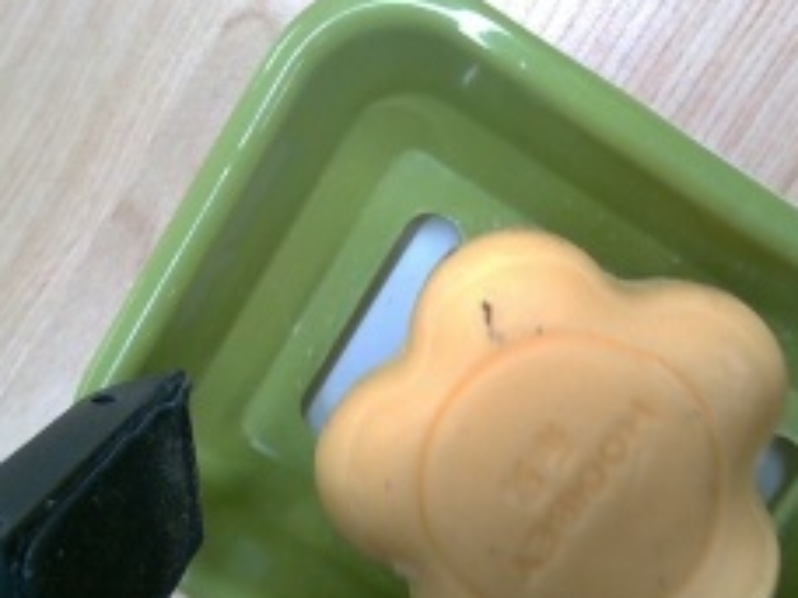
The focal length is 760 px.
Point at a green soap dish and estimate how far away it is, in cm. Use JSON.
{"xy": [418, 113], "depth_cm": 12.0}
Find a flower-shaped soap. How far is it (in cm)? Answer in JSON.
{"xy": [544, 449], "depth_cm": 9.5}
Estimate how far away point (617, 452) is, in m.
0.095
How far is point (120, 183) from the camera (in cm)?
13.9
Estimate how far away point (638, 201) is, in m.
0.110
